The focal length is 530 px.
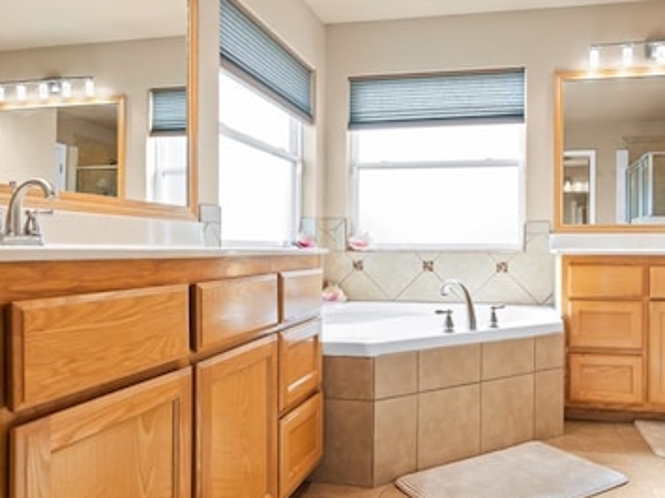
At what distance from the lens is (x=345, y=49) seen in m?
3.47

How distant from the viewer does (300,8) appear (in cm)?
315

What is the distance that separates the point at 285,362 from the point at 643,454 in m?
1.69

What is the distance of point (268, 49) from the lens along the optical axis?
2813 mm

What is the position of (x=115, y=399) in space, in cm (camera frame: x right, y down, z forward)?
(-38, 27, 102)

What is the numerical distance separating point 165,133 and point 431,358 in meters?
1.31

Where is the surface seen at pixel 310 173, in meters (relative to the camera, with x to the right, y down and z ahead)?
(-0.12, -0.47, 3.39)

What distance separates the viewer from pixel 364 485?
1.99 meters

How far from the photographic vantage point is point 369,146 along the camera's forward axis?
352 centimetres

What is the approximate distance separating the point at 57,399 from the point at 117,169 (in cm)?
111

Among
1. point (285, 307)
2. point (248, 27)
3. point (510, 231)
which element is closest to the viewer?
point (285, 307)

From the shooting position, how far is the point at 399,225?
3452 mm

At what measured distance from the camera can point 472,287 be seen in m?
3.19

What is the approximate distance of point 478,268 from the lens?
3.19 meters

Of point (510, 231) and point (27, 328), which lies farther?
point (510, 231)

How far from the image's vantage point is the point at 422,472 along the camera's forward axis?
81.0 inches

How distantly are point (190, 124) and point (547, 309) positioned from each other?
2.08 m

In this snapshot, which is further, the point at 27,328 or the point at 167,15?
the point at 167,15

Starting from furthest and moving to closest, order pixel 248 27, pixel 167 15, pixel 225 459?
pixel 248 27
pixel 167 15
pixel 225 459

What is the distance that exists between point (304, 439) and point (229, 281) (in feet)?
2.34

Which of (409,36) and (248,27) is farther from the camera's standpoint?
(409,36)

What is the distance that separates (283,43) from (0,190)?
181cm

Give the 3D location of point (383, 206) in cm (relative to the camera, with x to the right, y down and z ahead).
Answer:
(35, -28, 349)
